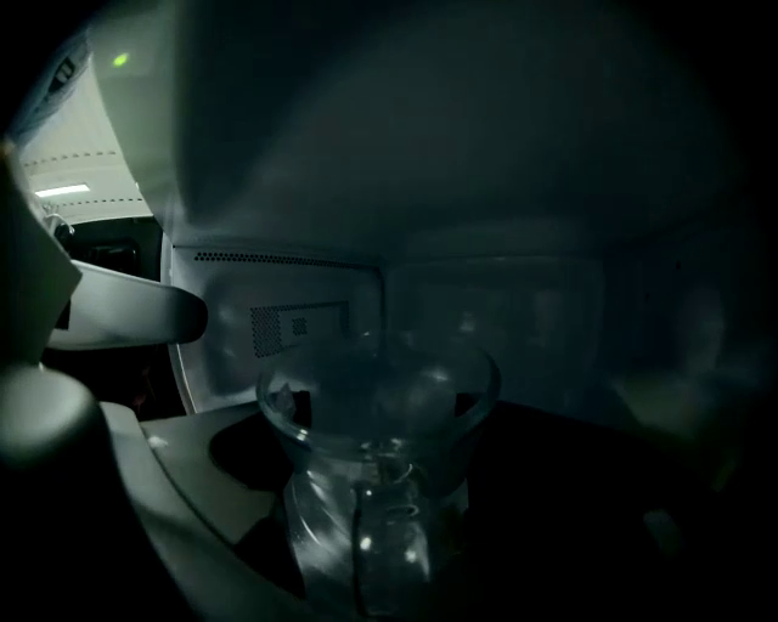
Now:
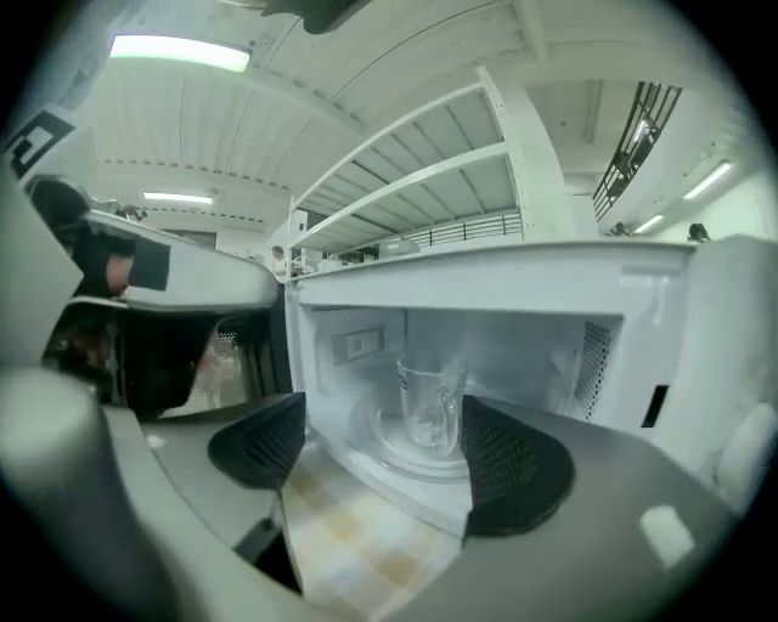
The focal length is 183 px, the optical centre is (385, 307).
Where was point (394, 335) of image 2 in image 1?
[364, 314]
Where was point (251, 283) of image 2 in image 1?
moved
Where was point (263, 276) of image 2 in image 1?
moved
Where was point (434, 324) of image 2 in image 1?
[422, 298]
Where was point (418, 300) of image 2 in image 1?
moved
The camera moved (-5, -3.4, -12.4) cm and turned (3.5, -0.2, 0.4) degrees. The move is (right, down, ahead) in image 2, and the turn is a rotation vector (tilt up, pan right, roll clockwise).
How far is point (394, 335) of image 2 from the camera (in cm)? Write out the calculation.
In image 1: (364, 314)
Lens distortion: small
Corrected for the turn = (364, 314) rotated by (-3.5, 0.2, -0.4) degrees = (365, 325)
Shift in x = 365 − 394 = -29 px
Pixels from centre = 365 − 385 = -20 px
Depth = (focal length × move right − pixels from centre × move ahead) ÷ shift = (183 × (-5) − (-20) × (-12.4)) ÷ (-29) = (-915 − 248) ÷ (-29) = -1163 ÷ (-29) = 40.1 cm
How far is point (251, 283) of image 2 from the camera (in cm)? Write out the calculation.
In image 1: it moved, so can't triangulate
Estimated depth ≈ 8.2 cm
